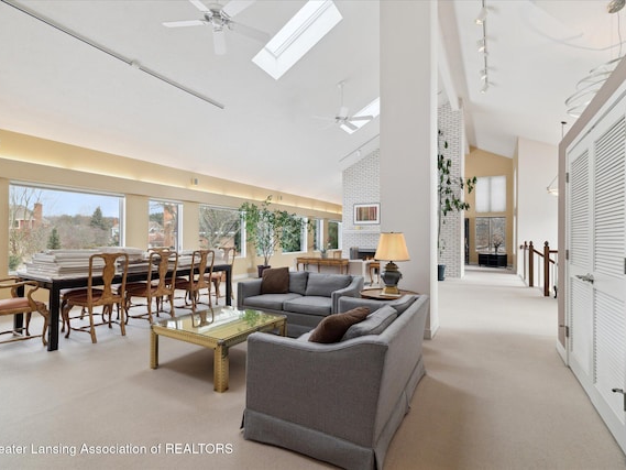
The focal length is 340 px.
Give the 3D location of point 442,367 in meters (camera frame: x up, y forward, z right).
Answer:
(-1.24, 3.23, 1.22)

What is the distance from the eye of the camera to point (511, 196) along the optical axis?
13.0m

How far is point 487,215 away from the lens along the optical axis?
44.0 feet

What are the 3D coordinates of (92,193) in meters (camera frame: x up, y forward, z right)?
(0.76, 5.98, -4.00)

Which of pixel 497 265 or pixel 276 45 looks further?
pixel 497 265

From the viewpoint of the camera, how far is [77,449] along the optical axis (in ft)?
6.17

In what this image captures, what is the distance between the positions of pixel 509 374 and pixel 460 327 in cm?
150

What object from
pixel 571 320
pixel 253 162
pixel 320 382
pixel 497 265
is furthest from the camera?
pixel 497 265

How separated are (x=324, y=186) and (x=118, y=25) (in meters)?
8.64

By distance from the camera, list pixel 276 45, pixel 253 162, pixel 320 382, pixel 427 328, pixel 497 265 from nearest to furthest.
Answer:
pixel 320 382
pixel 427 328
pixel 276 45
pixel 253 162
pixel 497 265

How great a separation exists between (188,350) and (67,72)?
3879mm

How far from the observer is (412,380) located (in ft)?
8.50

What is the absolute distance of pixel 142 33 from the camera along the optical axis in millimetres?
4120

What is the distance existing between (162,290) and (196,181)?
160 inches

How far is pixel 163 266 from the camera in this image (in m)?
4.54

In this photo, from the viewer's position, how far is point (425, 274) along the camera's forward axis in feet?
13.2

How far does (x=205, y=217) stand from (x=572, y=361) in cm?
772

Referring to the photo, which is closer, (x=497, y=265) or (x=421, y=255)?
(x=421, y=255)

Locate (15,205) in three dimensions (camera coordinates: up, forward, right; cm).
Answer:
(46, 508, -463)

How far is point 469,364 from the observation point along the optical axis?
329 centimetres

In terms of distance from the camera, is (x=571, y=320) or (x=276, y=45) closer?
(x=571, y=320)

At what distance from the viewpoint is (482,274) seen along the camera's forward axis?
10640mm

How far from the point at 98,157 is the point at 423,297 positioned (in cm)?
602
